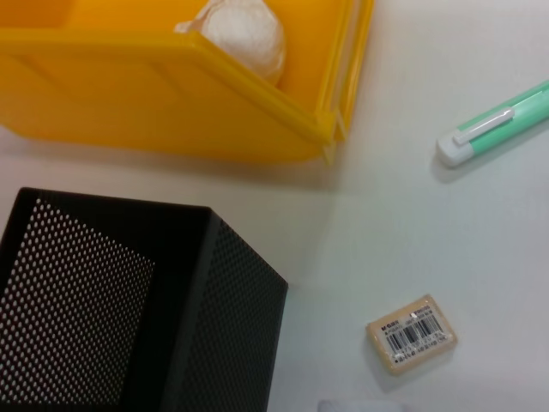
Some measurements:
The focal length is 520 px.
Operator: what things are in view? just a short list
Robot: yellow bin, white round object, black mesh holder, green and white pen-like object, small tan block
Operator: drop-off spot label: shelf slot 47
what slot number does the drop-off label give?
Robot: slot 47
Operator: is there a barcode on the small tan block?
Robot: yes, there is
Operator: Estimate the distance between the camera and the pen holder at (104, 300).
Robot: It's 23.2 cm away.
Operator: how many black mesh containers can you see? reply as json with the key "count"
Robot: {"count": 1}
